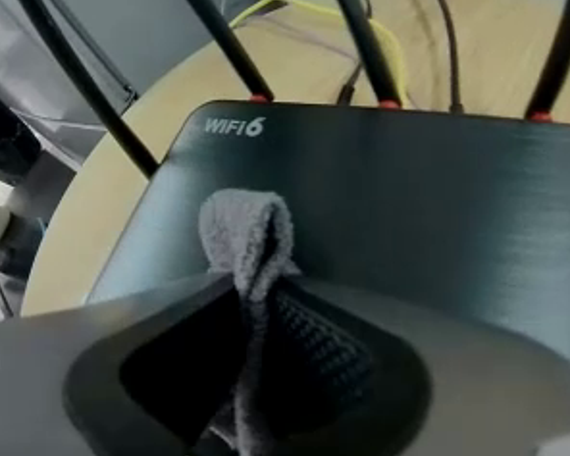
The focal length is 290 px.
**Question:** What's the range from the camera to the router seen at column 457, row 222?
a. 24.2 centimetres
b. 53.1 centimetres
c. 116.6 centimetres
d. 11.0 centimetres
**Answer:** d. 11.0 centimetres

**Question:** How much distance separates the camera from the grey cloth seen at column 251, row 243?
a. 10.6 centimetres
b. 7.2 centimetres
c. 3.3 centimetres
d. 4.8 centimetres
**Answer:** a. 10.6 centimetres

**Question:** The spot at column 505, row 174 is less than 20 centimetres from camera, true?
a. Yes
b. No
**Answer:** a. Yes

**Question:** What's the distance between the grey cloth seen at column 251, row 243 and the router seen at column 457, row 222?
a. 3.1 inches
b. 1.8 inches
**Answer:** a. 3.1 inches

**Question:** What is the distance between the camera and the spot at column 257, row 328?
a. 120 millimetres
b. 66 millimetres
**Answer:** a. 120 millimetres

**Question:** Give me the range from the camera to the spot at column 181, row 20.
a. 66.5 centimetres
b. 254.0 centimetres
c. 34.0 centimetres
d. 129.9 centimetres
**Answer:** c. 34.0 centimetres

